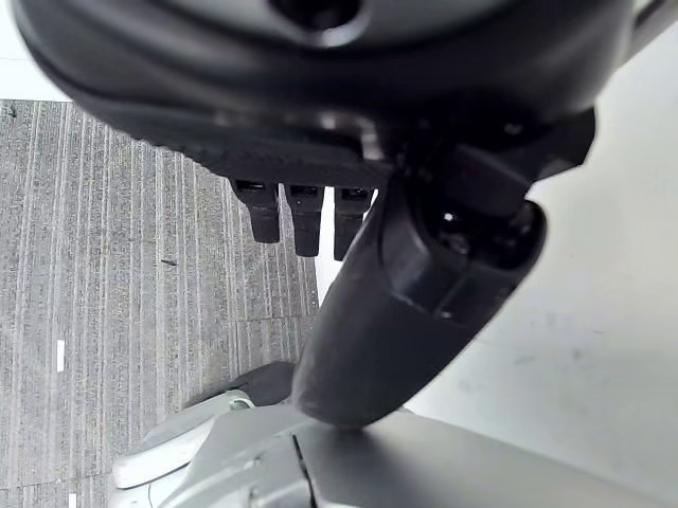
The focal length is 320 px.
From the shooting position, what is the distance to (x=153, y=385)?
0.59 metres

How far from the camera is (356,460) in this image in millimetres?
79

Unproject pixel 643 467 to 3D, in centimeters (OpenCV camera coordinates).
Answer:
(9.4, 6.5, 10.2)

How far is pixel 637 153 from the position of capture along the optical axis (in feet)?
0.31

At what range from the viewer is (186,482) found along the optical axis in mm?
86

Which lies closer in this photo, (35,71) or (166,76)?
(166,76)

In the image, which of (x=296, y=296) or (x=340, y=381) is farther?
(x=296, y=296)

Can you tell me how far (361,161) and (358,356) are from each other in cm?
4.1

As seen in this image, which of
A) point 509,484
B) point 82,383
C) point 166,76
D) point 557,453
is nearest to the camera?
point 166,76

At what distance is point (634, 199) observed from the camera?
98mm

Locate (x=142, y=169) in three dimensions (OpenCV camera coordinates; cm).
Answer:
(-44.0, -20.2, 67.1)

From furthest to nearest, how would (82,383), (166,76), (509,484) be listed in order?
(82,383), (509,484), (166,76)

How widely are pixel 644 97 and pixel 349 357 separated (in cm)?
11.1

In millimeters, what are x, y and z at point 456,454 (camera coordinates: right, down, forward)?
(26, 48, 82)

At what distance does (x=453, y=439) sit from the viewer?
91mm

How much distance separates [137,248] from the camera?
24.97 inches

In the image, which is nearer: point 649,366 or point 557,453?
point 649,366

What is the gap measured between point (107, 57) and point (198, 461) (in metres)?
0.10

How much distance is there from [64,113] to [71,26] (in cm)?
87.4

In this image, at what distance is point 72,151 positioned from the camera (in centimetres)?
64.0

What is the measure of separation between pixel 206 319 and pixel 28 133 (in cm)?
50.6

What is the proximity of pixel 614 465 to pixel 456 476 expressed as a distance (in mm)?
81

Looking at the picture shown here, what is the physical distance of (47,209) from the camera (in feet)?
1.99
